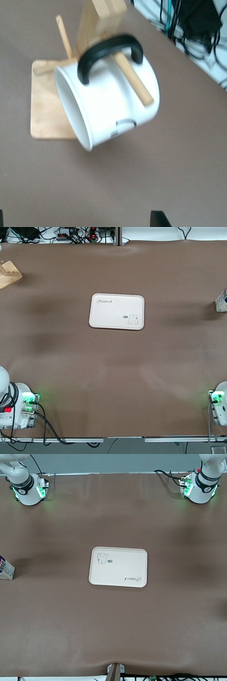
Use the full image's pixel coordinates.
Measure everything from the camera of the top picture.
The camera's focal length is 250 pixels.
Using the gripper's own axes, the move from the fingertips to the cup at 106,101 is 2.4 centimetres to the right, 8.2 centimetres up and 7.8 centimetres forward.
